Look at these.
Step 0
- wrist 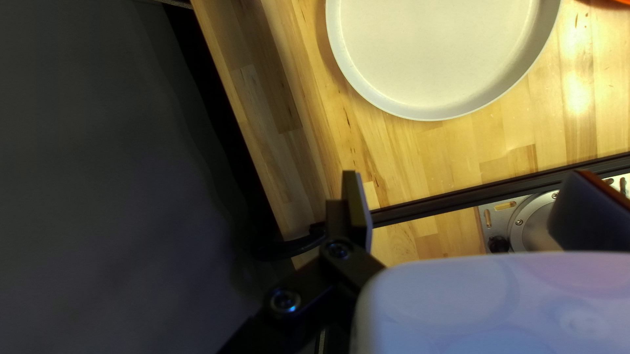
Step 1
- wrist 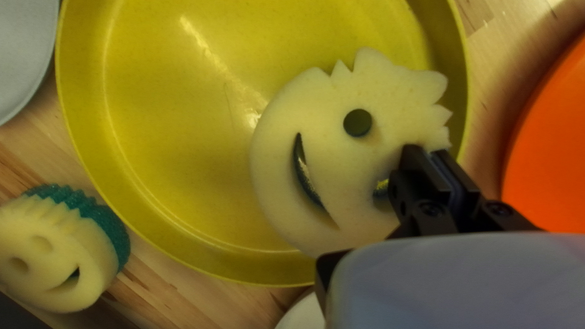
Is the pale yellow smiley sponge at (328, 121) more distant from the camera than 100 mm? yes
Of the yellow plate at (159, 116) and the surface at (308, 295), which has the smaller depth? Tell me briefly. The yellow plate at (159, 116) is closer.
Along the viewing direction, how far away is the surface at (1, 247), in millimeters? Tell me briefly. That's 245 mm.
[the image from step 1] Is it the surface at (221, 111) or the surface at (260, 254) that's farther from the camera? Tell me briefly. The surface at (260, 254) is more distant.
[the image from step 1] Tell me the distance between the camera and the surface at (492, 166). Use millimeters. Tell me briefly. Somewhere near 221 mm.
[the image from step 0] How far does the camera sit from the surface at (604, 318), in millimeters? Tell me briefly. Around 64 mm.
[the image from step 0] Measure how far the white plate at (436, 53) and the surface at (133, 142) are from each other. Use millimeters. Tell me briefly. I'd say 383 mm.
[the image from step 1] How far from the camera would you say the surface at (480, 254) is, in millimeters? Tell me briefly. That's 74 mm.
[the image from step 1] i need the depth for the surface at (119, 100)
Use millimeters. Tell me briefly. 224 mm from the camera.
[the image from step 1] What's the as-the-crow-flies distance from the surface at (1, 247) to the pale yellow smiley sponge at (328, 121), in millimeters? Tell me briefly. They're about 266 mm apart.
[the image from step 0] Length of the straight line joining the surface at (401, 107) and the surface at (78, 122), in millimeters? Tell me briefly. Close to 363 mm.
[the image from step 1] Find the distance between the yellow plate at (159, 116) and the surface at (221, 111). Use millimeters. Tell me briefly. My estimate is 45 mm.
